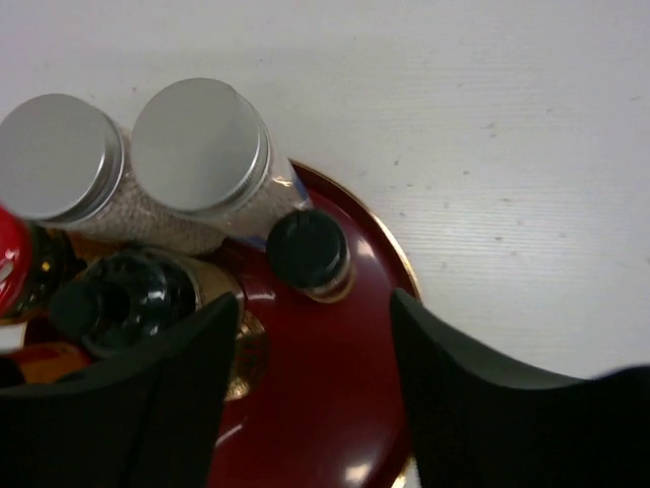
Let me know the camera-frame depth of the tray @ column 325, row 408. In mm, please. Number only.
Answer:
289
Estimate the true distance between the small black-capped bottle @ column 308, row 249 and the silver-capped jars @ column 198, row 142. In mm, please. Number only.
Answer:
70
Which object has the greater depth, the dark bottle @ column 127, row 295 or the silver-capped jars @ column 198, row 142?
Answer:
dark bottle
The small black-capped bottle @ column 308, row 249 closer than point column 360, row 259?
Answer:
yes
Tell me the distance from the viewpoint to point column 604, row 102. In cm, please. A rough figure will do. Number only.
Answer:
30
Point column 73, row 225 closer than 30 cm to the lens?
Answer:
yes
